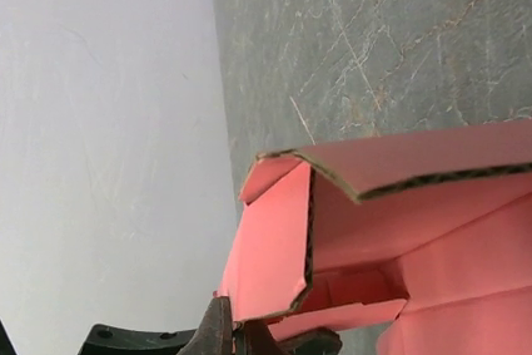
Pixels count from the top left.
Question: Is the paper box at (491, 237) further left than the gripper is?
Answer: no

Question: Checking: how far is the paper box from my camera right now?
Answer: The distance from the camera to the paper box comes out to 14.5 cm.

